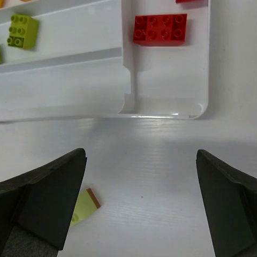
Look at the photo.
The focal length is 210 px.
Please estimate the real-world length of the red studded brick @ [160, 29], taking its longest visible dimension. 6 cm
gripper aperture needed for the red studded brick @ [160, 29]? 3 cm
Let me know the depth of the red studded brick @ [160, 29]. 25 cm
